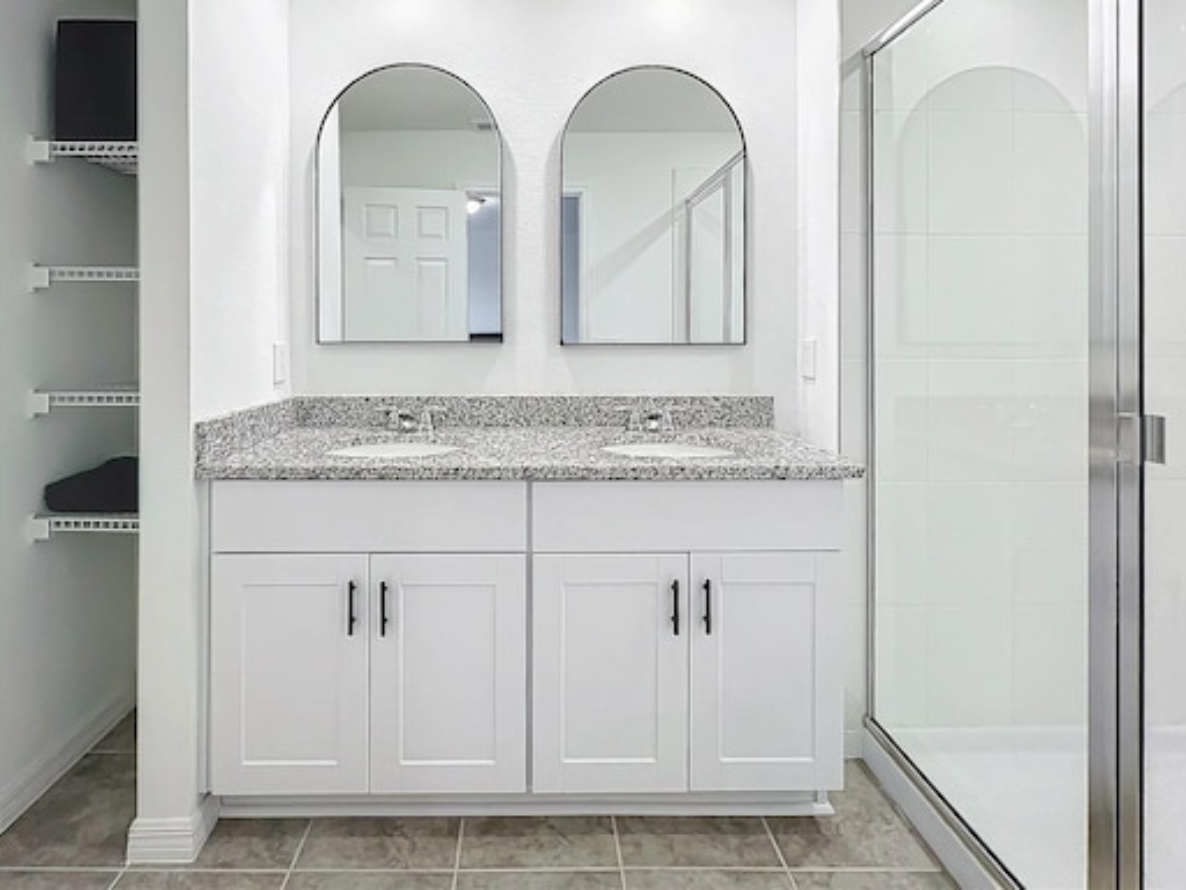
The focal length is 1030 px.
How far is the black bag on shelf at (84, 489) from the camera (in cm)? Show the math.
Edge pixels: (43, 490), (138, 489)
Physical size ≈ 23.8 cm
Size in pixels = √((138 − 43)² + (490 − 489)²) = 95 px
Depth = focal length × physical size ÷ size in pixels = 1030 × 23.8 ÷ 95 = 258.0 cm
